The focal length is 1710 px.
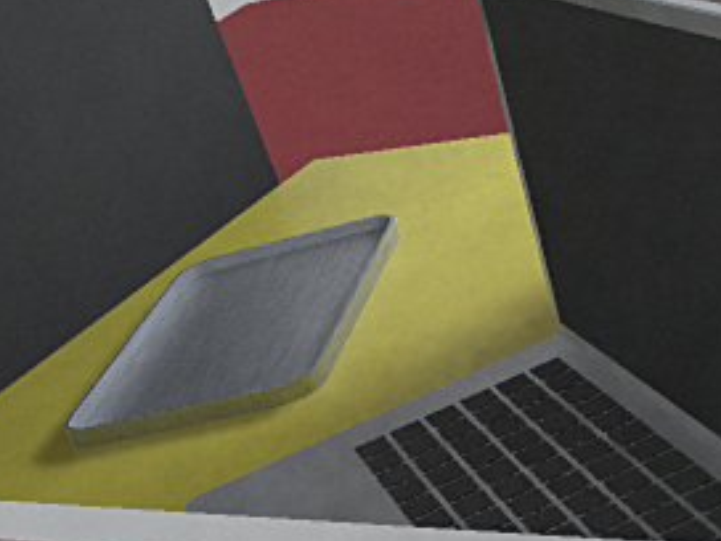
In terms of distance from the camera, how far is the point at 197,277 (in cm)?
121.0

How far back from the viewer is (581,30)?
2.320 ft

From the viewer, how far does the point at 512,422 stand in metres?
0.80

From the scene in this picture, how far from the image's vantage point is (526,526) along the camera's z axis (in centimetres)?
71.2

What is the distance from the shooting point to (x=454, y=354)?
3.067ft

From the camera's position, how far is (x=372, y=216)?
1.17m

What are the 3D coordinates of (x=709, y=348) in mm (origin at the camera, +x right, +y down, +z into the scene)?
(137, 31, 689)

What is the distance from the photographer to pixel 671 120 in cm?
64.9

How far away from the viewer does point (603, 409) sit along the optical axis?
0.79 meters

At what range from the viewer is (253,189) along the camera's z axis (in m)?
1.43

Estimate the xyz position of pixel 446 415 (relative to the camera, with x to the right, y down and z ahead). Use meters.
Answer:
(0.042, 0.070, 0.836)
